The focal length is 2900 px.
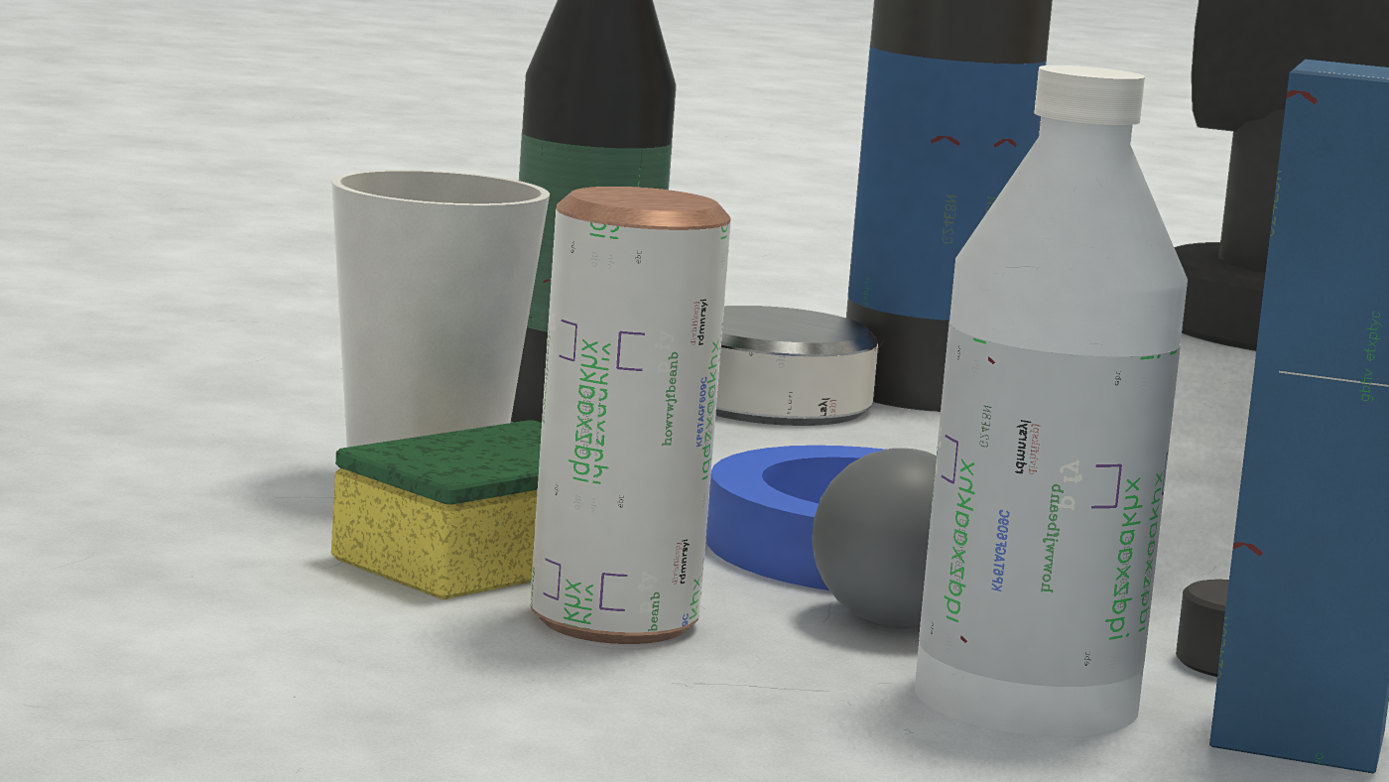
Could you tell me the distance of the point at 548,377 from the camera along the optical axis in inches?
34.75

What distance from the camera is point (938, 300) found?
1233 mm

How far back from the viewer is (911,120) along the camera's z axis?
1222 mm

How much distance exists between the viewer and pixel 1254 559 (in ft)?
2.683

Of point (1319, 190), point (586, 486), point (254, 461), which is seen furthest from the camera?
point (254, 461)

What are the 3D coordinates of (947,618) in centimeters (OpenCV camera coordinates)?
(7.3, 6.6, 83.8)

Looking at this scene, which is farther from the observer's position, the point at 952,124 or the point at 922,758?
the point at 952,124

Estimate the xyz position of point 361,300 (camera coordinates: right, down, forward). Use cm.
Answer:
(-11.6, -3.2, 101.1)

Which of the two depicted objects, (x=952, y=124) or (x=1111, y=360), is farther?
(x=952, y=124)

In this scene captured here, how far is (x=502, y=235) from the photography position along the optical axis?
3.291 ft

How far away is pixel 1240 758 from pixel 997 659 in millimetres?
74

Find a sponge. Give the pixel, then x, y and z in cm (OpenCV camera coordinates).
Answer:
(441, 508), at (-8.0, 3.7, 91.1)

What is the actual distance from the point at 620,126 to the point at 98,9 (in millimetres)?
1624

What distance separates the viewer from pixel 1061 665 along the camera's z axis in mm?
826

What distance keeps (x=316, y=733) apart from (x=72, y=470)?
0.286 meters

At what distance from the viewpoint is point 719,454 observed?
1.138 metres

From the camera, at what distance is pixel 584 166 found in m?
1.128

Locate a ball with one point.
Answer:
(877, 535)

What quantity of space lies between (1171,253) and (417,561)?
0.261 meters
